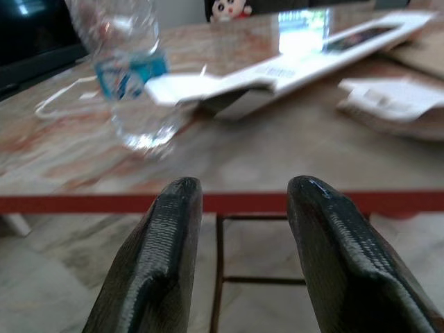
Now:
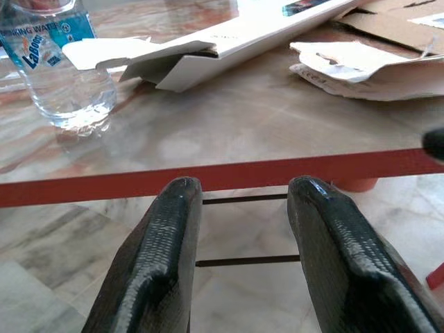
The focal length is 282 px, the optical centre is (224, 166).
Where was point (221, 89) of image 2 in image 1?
[273, 120]
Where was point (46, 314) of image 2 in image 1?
[82, 312]
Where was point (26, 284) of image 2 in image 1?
[66, 281]
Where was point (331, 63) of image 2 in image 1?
[381, 103]
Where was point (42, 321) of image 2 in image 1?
[78, 319]
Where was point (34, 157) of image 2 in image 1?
[112, 173]
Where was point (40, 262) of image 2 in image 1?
[80, 262]
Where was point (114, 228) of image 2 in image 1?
hidden
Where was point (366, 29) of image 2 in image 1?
[416, 65]
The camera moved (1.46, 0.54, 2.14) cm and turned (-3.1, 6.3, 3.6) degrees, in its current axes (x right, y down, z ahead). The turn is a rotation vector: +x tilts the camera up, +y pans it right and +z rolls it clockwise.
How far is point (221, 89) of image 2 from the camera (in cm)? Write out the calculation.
Match in image 1: (273, 120)
Lens distortion: small
With the camera's turn undone = (273, 120) rotated by (3.1, -6.3, -3.6) degrees = (238, 103)
Parallax in x = 238 − 221 = 17 px
Pixels from centre = 238 − 224 = 14 px
Depth = (focal length × move right − pixels from centre × move ahead) ÷ parallax = (282 × 1.46 − 14 × 2.14) ÷ 17 = (411.72 − 29.96) ÷ 17 = 381.76 ÷ 17 = 22.5 cm
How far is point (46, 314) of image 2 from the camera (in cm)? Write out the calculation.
Match in image 1: (82, 312)
Lens distortion: small
With the camera's turn undone = (82, 312) rotated by (3.1, -6.3, -3.6) degrees = (55, 311)
Parallax in x = 55 − 46 = 9 px, too small to triangulate
Depth ≈ 86.3 cm
